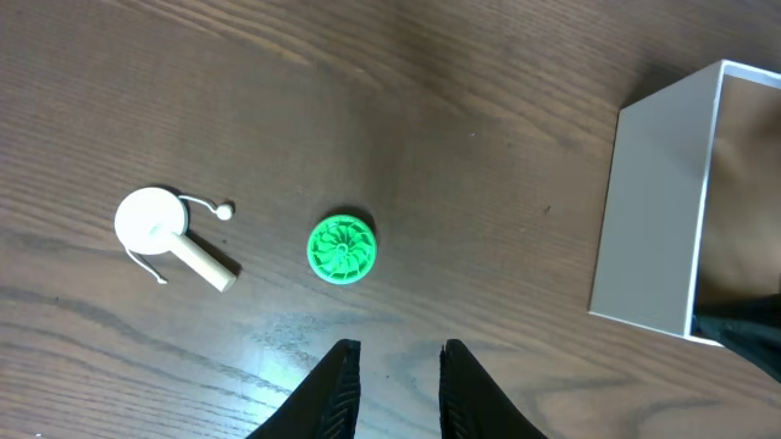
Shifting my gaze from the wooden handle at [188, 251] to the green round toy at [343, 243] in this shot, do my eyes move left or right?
right
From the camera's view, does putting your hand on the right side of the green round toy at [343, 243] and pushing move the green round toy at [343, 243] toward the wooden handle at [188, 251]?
yes
